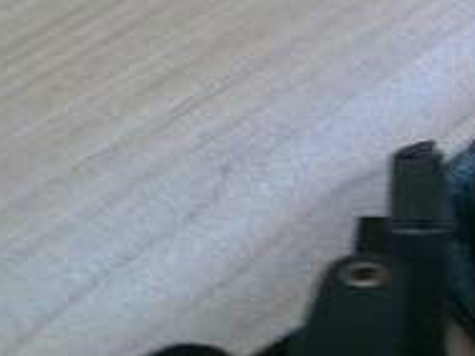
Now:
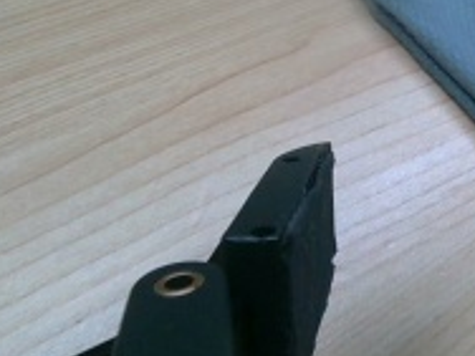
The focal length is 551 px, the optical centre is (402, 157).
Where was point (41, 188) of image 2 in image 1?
out of view
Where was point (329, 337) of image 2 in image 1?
out of view
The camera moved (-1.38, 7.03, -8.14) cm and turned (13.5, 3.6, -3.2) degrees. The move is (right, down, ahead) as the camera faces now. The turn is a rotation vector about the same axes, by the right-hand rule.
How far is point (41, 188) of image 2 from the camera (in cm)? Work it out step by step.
Same point in image 1: out of view, so can't triangulate
Depth by eye ≈ 14.5 cm
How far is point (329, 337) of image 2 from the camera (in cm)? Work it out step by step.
Same point in image 1: out of view, so can't triangulate
Depth by eye ≈ 13.3 cm
